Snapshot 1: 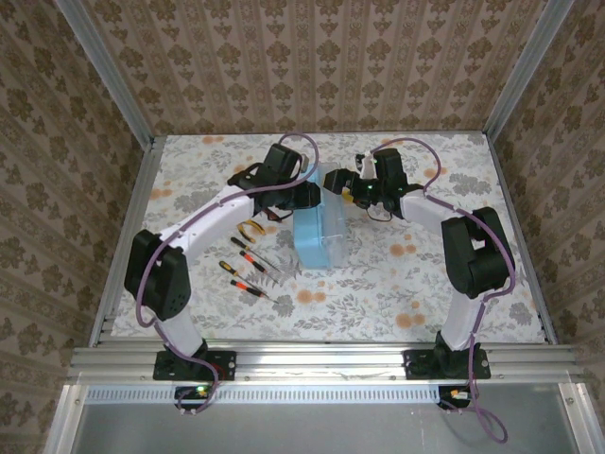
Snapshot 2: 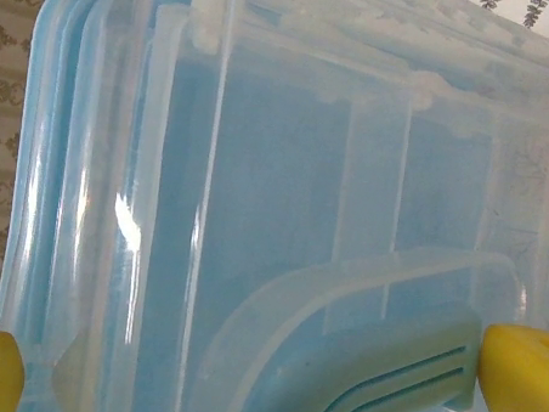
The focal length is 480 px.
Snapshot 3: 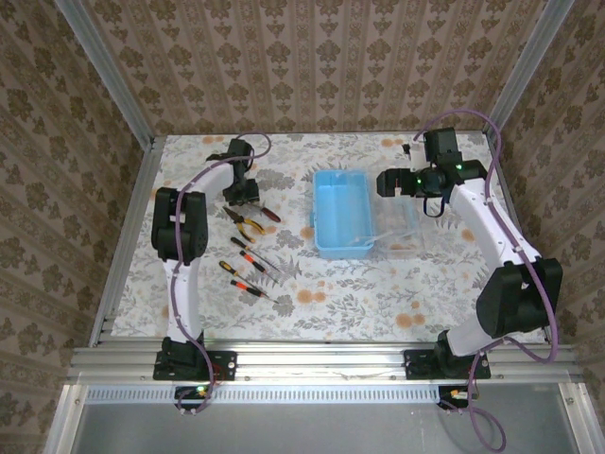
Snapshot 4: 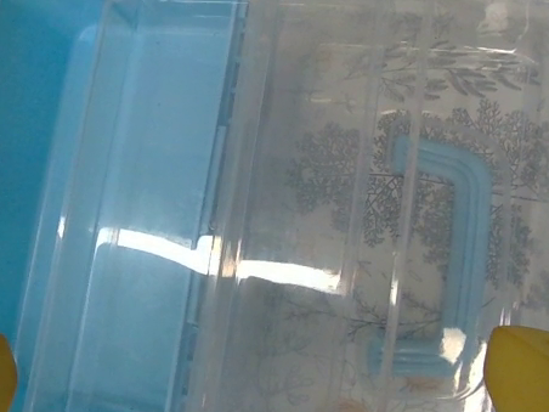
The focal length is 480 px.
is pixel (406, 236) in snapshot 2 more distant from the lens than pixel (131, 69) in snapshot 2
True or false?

true

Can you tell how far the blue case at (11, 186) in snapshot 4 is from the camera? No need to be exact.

Its depth is about 29 centimetres.

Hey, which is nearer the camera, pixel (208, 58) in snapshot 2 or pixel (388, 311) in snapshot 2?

Pixel (208, 58) in snapshot 2 is nearer.

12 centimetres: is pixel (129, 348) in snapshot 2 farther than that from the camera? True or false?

false

